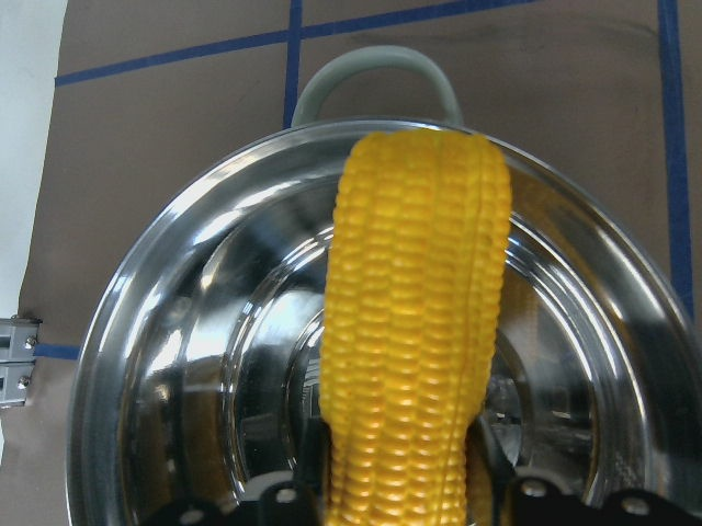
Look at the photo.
1. Please report the distance between the fingertips and the corn @ (425, 196). Roughly is fine.
around 8 cm
